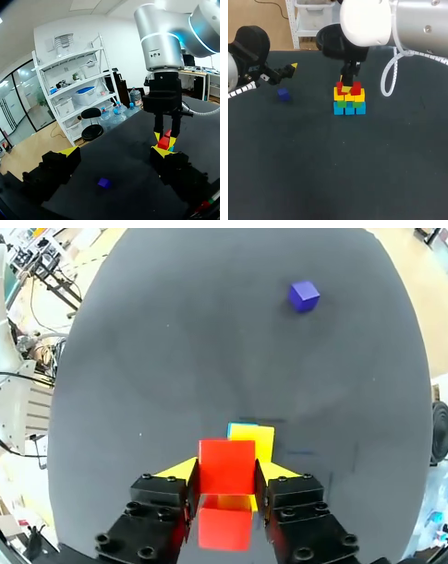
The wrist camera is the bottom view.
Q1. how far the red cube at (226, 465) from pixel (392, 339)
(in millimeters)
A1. Around 313 mm, point to point.

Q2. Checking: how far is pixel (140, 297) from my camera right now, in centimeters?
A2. About 27.2 cm.

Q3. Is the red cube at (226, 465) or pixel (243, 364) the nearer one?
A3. The red cube at (226, 465) is the nearer one.

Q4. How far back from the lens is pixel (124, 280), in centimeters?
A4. The camera is 28.7 cm from pixel (124, 280).

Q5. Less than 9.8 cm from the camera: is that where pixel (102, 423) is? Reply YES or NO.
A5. NO

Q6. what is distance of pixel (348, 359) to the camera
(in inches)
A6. That's 8.6 in.

